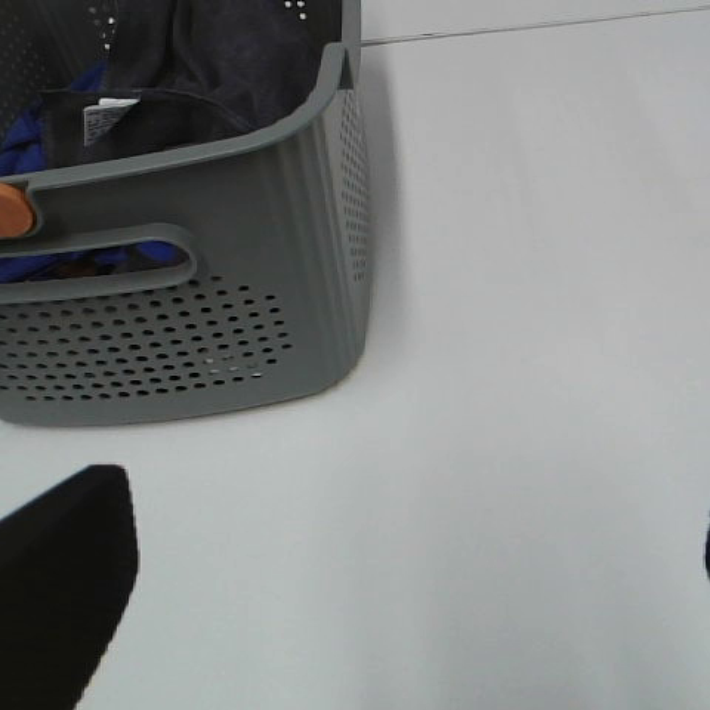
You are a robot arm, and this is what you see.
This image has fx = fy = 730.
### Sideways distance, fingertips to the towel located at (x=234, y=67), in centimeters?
12.1 cm to the left

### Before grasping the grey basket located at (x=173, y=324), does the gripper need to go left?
Yes

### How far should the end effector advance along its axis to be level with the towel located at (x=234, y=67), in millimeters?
About 424 mm

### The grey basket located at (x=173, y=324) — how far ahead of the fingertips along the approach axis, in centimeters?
About 23.4 cm

